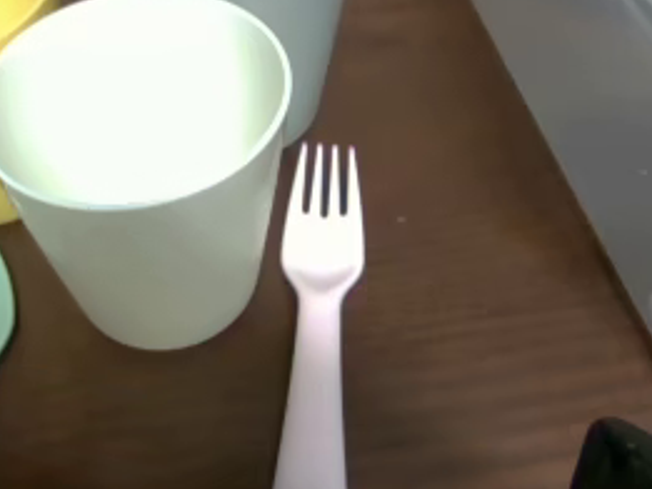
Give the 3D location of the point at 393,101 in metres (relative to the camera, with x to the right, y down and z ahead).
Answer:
(0.024, -0.053, 0.307)

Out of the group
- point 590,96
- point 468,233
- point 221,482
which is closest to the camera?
point 221,482

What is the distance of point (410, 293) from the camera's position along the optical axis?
0.259 meters

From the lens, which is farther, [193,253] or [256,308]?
[256,308]

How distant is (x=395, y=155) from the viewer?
0.954 ft

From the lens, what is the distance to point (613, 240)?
257mm

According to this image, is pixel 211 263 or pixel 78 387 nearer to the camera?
pixel 211 263

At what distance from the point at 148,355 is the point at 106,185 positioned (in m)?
0.053

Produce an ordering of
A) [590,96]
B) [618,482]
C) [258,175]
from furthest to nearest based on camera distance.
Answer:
[590,96] → [258,175] → [618,482]

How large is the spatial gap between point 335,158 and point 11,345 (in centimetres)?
12.5

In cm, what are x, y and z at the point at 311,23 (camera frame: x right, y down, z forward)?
(-0.5, -6.6, 24.2)

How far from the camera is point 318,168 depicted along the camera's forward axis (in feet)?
0.920

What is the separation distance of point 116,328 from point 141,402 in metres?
0.023

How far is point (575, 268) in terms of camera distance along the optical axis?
0.877ft

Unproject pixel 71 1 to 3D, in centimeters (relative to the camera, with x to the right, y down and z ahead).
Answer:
(-11.2, -10.8, 33.9)

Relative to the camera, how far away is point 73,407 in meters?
0.230

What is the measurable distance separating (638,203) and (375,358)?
0.083 m

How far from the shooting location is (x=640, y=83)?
219 millimetres

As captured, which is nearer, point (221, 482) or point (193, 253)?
point (193, 253)

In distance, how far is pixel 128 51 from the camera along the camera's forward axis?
0.215 meters

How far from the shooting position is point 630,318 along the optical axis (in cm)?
25.8

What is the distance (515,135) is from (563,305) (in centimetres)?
6.9

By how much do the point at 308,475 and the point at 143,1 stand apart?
0.132 metres
